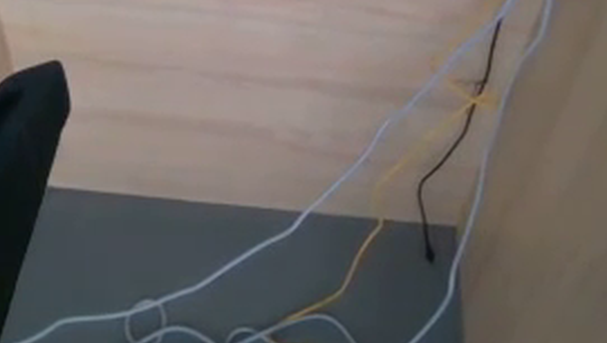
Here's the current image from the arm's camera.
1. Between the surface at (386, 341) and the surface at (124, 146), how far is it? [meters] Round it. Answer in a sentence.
The distance separating the surface at (124, 146) and the surface at (386, 341) is roughly 0.5m.
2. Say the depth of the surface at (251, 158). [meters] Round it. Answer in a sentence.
The distance between the camera and the surface at (251, 158) comes out to 1.3m.
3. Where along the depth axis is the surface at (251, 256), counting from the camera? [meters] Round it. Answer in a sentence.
The depth of the surface at (251, 256) is 1.3m.
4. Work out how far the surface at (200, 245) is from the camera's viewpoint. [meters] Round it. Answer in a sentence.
The estimated depth of the surface at (200, 245) from the camera is 1.3m.
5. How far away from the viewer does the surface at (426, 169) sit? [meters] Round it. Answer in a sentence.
Measured from the camera, the surface at (426, 169) is 1.2m away.
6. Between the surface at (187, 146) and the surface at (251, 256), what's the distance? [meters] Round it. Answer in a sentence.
The actual distance between the surface at (187, 146) and the surface at (251, 256) is close to 0.2m.
